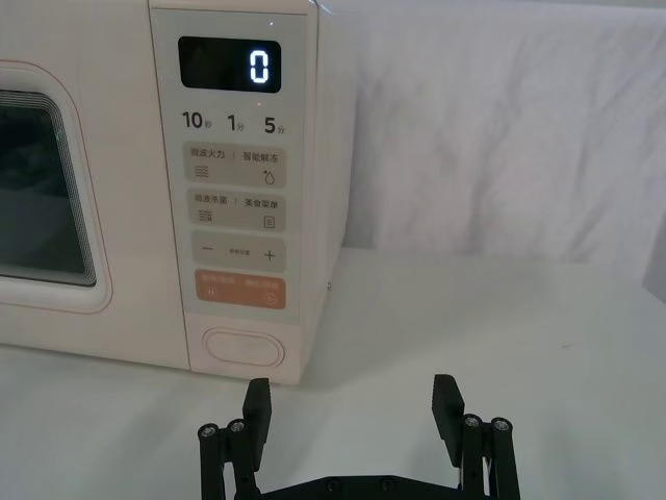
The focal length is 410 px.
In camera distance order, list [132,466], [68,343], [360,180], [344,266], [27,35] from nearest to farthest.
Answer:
[27,35]
[132,466]
[68,343]
[344,266]
[360,180]

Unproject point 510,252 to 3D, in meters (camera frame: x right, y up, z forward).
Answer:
(0.263, 0.000, 0.603)

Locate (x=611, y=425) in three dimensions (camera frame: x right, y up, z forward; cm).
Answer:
(20.1, -12.4, 29.2)

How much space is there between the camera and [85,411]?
27.2 centimetres

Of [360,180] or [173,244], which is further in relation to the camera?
[360,180]

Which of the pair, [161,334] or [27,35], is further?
[161,334]

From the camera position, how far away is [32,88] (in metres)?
0.223

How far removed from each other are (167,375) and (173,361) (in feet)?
0.065

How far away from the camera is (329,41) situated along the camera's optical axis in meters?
0.236

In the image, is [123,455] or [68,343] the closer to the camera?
[123,455]

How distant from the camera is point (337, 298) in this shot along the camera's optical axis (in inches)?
16.68

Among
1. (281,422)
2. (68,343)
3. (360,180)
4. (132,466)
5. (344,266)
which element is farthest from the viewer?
(360,180)

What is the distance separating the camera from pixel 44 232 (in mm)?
270

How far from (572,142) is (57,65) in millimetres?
568

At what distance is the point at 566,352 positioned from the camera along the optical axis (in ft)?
1.197

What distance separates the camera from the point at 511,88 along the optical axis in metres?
0.519

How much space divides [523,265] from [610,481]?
30.6 centimetres

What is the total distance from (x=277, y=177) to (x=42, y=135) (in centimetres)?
14.3

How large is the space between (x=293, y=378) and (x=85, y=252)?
0.536ft

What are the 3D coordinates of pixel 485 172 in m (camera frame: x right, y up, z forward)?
(0.210, 0.110, 0.562)

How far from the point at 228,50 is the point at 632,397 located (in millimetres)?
376

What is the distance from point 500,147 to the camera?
0.548 meters

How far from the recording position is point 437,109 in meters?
0.535
